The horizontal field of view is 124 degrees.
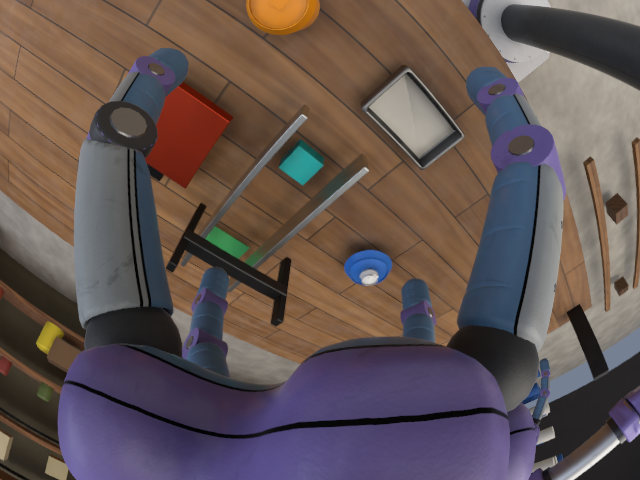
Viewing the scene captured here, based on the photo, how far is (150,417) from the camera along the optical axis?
1.38 inches

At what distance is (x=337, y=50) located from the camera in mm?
340

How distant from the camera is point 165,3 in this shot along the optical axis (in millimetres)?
279

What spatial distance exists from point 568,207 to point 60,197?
45.95 inches

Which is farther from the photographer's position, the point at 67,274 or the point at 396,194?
the point at 67,274

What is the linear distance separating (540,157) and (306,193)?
17.77 inches

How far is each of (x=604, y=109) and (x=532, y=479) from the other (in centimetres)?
169.8

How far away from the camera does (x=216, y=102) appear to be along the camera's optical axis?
0.392 metres

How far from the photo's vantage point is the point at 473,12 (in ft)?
2.385

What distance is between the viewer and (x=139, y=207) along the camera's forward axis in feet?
0.201

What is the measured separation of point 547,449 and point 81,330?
9766 mm

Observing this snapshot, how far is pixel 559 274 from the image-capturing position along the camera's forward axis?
0.636m

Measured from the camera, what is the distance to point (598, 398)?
4.276m

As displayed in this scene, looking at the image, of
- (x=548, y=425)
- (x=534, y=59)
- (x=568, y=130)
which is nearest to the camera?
(x=534, y=59)

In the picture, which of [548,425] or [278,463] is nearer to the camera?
[278,463]

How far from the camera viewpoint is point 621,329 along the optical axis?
2.698m

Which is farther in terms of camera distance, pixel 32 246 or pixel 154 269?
pixel 32 246

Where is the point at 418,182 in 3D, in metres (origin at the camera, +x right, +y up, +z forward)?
(0.168, 0.098, 0.478)

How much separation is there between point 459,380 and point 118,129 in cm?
9.3

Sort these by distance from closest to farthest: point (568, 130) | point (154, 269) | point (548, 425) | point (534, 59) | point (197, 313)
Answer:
point (154, 269) < point (197, 313) < point (534, 59) < point (568, 130) < point (548, 425)

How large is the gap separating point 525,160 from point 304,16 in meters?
0.247

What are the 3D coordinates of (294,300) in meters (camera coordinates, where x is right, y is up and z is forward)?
(-0.063, -0.149, 0.714)

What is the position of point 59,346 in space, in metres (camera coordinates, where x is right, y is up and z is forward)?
(-2.153, -0.880, 1.653)
